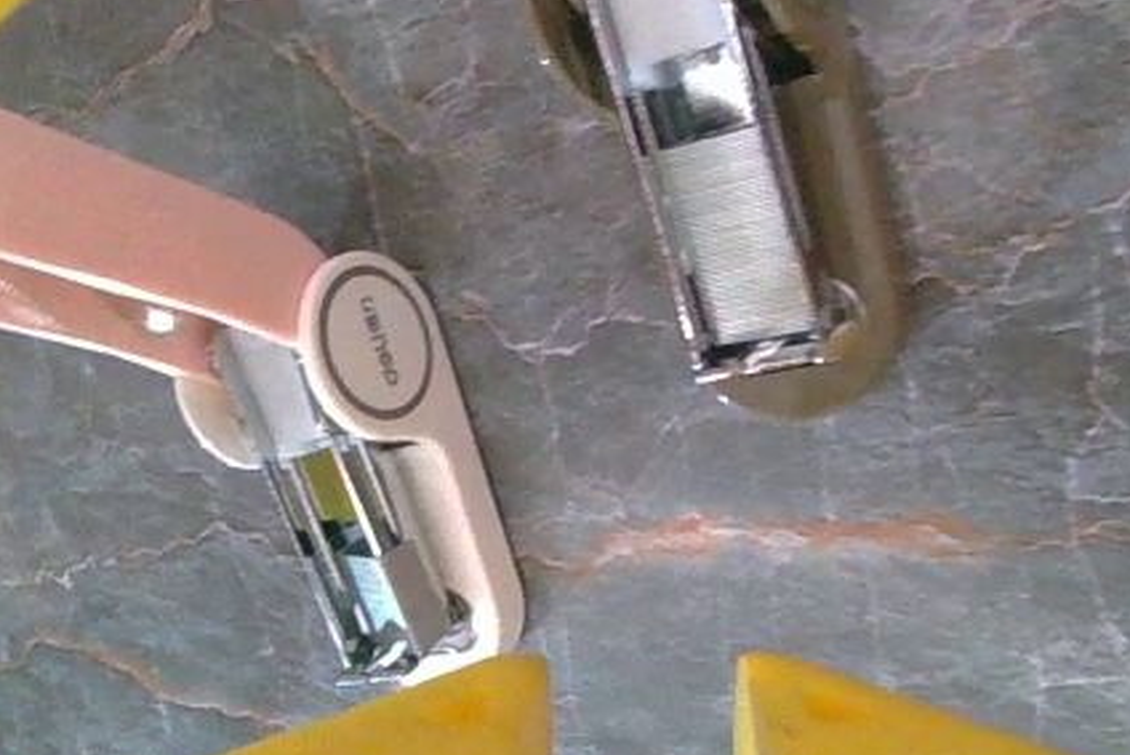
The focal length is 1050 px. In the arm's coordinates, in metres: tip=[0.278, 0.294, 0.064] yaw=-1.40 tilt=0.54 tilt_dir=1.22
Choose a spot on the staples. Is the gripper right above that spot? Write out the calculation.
Staples: at (736, 228)
Where the gripper would land: (811, 524)
Offset right in the picture ≈ -0.003 m
Offset up in the picture ≈ 0.039 m
Picture right, in the arm's axes = (cos(yaw), sin(yaw)) = (cos(-1.40), sin(-1.40)) = (0.170, -0.985)
Picture up, in the arm's axes = (-sin(yaw), cos(yaw)) = (0.985, 0.170)
Move = offset right × picture right + offset up × picture up = -0.003 × (0.170, -0.985) + 0.039 × (0.985, 0.170) = (0.038, 0.010) m
Goal = tip + move = (0.278, 0.294) + (0.038, 0.010) = (0.316, 0.304) m
Distance to move = √(0.038² + 0.010²) = 0.039 m
Lined up (within 0.02 m)? 0.039 ≥ 0.02, so no
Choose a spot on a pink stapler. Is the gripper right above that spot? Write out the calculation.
Pink stapler: at (379, 465)
Where the gripper would land: (811, 524)
Offset right in the picture ≈ -0.057 m
Offset up in the picture ≈ 0.004 m
Picture right, in the arm's axes = (cos(yaw), sin(yaw)) = (cos(-1.40), sin(-1.40)) = (0.170, -0.985)
Picture up, in the arm's axes = (-sin(yaw), cos(yaw)) = (0.985, 0.170)
Move = offset right × picture right + offset up × picture up = -0.057 × (0.170, -0.985) + 0.004 × (0.985, 0.170) = (-0.006, 0.057) m
Goal = tip + move = (0.278, 0.294) + (-0.006, 0.057) = (0.272, 0.351) m
Distance to move = √((-0.006)² + 0.057²) = 0.057 m
Lined up (within 0.02 m)? 0.057 ≥ 0.02, so no
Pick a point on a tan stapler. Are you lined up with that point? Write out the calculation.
Tan stapler: at (712, 81)
Where the gripper would land: (811, 524)
Offset right in the picture ≈ -0.006 m
Offset up in the picture ≈ 0.055 m
Picture right, in the arm's axes = (cos(yaw), sin(yaw)) = (cos(-1.40), sin(-1.40)) = (0.170, -0.985)
Picture up, in the arm's axes = (-sin(yaw), cos(yaw)) = (0.985, 0.170)
Move = offset right × picture right + offset up × picture up = -0.006 × (0.170, -0.985) + 0.055 × (0.985, 0.170) = (0.053, 0.015) m
Goal = tip + move = (0.278, 0.294) + (0.053, 0.015) = (0.331, 0.309) m
Distance to move = √(0.053² + 0.015²) = 0.055 m
Lined up (within 0.02 m)? 0.055 ≥ 0.02, so no
